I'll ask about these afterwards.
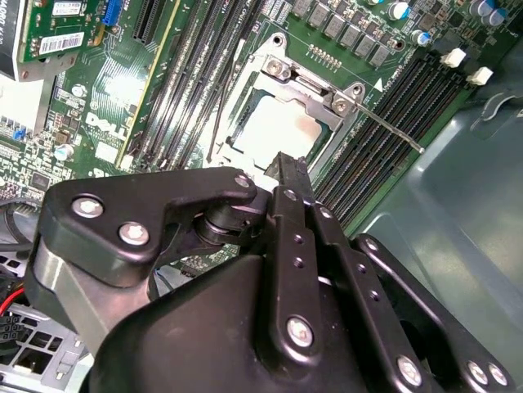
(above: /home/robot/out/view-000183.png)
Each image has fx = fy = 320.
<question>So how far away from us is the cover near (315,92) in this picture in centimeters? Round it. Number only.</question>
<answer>19</answer>
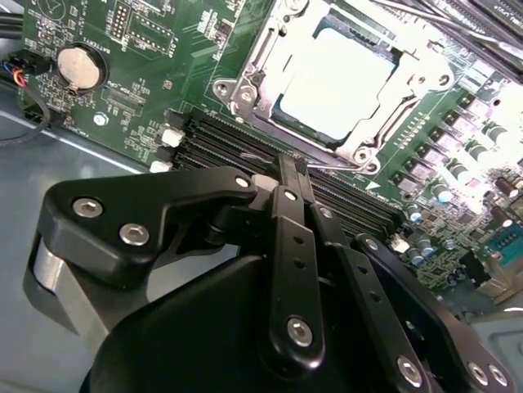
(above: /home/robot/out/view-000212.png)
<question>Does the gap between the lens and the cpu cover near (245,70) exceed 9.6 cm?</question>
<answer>yes</answer>
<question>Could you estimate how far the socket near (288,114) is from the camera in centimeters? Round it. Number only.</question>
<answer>16</answer>
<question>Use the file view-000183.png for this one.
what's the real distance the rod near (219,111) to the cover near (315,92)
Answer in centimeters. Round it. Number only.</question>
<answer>6</answer>
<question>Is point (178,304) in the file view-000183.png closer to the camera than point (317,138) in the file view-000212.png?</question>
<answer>yes</answer>
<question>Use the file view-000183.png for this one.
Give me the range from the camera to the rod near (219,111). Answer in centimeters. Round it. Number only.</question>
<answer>20</answer>
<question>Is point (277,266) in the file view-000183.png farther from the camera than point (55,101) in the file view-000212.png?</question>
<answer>no</answer>
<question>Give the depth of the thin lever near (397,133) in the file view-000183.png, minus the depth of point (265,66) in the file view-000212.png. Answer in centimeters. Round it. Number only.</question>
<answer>5</answer>
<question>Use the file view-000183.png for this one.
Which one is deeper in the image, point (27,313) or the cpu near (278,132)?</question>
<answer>point (27,313)</answer>
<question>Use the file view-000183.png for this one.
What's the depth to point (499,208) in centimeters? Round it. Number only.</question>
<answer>15</answer>
